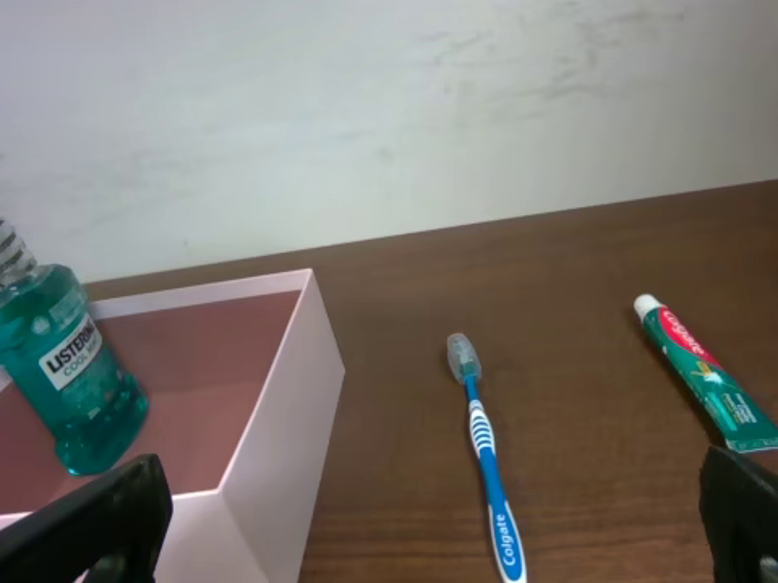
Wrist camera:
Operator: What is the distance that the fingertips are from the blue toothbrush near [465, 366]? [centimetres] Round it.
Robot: 27 cm
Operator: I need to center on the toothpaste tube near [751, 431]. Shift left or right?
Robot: right
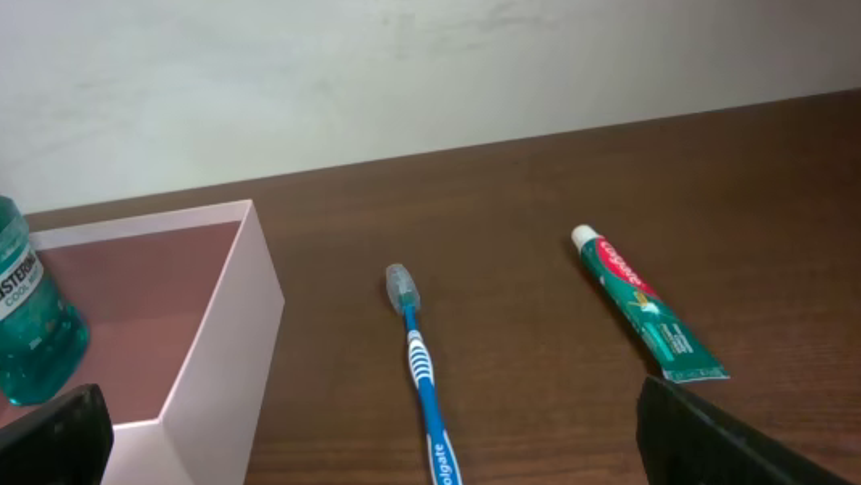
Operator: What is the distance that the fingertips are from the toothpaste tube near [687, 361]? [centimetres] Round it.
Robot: 26 cm
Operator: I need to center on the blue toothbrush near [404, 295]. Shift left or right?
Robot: right
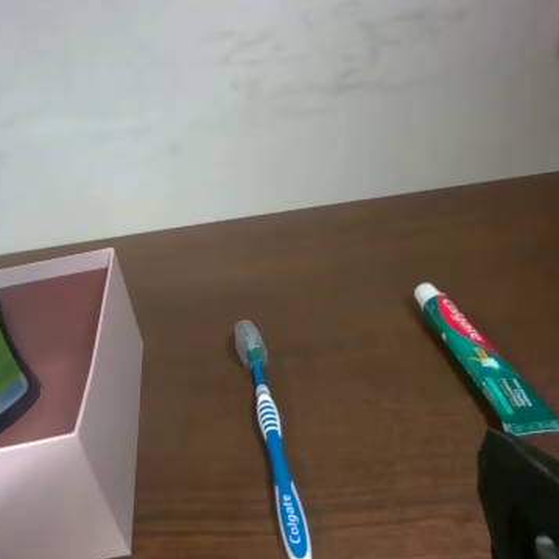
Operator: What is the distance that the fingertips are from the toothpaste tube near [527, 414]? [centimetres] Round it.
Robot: 26 cm
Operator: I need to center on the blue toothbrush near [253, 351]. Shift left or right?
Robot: right
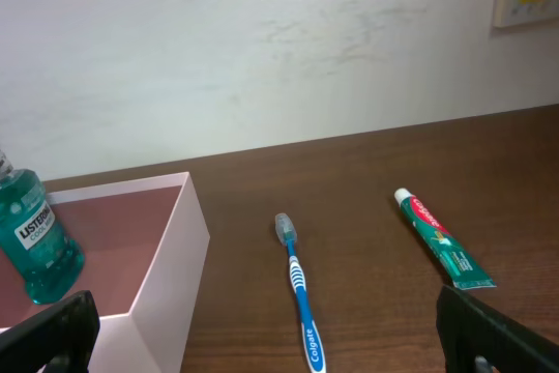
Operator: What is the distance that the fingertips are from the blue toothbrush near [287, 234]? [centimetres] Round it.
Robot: 27 cm
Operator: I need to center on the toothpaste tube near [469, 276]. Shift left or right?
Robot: right
